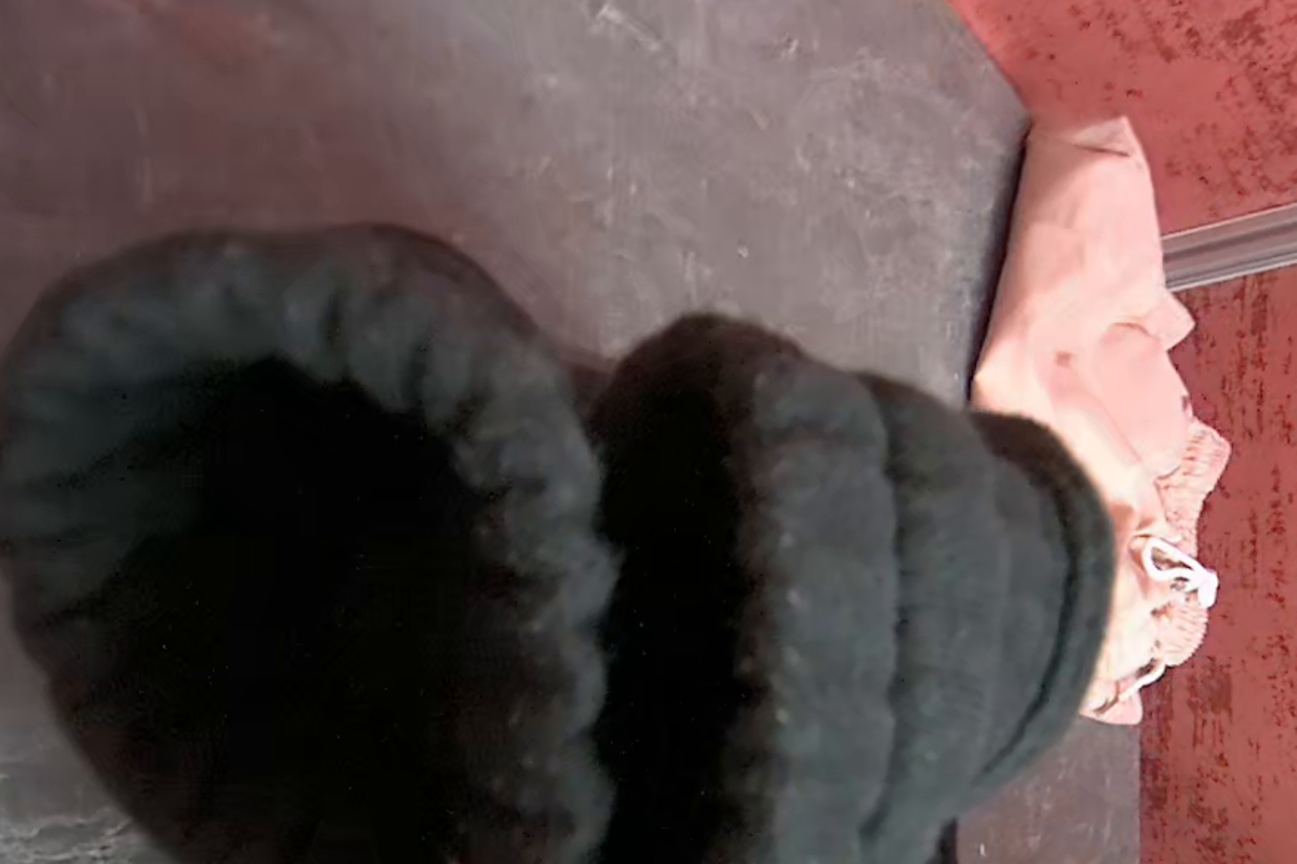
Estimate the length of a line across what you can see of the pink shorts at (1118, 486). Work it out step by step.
Actual size ~ 31.7 cm
Opposite edges: (1025, 161), (1170, 669)
Size in the image = sqrt((1170 - 1025)**2 + (669 - 161)**2) = 528 px
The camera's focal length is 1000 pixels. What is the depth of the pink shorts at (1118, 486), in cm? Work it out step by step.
Distance from the camera = focal length * actual size / size in the image = 1000 * 31.7 / 528 = 60.0 cm
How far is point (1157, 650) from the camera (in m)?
0.64
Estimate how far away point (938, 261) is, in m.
0.54
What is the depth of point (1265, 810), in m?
0.75
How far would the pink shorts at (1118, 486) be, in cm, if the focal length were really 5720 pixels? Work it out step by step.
Distance from the camera = focal length * actual size / size in the image = 5720 * 31.7 / 528 = 343.4 cm
